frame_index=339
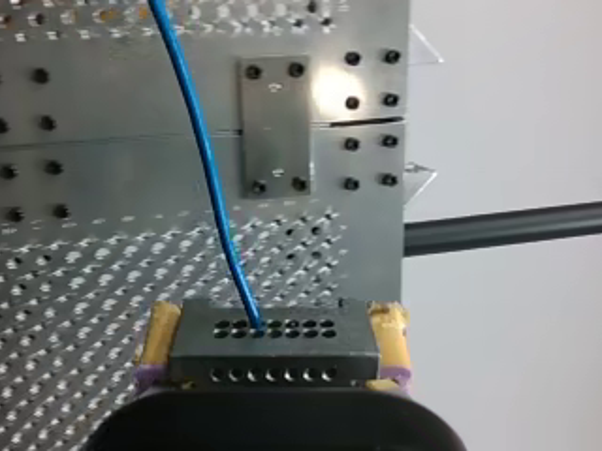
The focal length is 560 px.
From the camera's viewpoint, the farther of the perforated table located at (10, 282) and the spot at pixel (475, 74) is the spot at pixel (475, 74).
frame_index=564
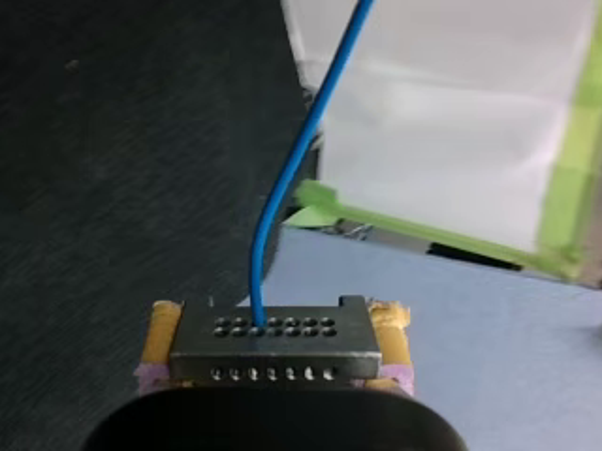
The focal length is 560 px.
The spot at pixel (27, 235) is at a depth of 42.7 centimeters.
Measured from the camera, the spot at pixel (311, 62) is 63.4 centimeters away.
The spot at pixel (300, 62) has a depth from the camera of 64.3 centimeters.
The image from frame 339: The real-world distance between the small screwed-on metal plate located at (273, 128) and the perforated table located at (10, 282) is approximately 21.8 centimeters.
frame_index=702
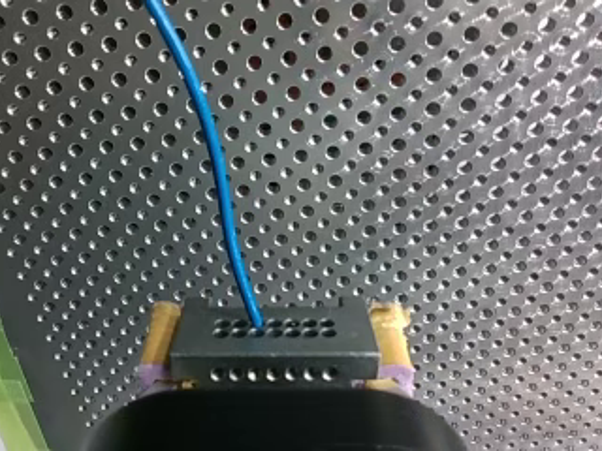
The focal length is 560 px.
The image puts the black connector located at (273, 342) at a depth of 10.7 centimeters.
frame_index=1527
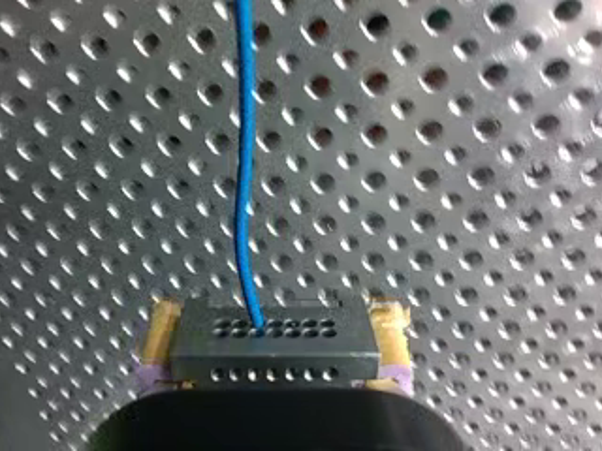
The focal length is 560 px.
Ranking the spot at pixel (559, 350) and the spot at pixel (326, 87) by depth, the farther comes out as the spot at pixel (559, 350).
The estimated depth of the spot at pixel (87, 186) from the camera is 23.9 centimeters.
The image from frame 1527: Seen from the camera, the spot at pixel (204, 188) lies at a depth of 23.4 centimeters.
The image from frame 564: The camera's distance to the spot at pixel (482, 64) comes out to 52.2 centimeters.
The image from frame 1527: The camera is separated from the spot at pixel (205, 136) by 22.1 centimeters.
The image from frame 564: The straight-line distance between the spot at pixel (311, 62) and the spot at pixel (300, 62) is 1.6 centimeters.
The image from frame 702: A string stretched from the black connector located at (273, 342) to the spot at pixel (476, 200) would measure 29.3 centimeters.
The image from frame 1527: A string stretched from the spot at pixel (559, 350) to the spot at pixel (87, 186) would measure 22.4 centimeters.
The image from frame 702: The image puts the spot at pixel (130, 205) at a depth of 37.2 centimeters.
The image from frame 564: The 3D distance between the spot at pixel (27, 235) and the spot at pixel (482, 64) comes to 41.3 centimeters.
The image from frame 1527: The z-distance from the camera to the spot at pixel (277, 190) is 23.4 centimeters.
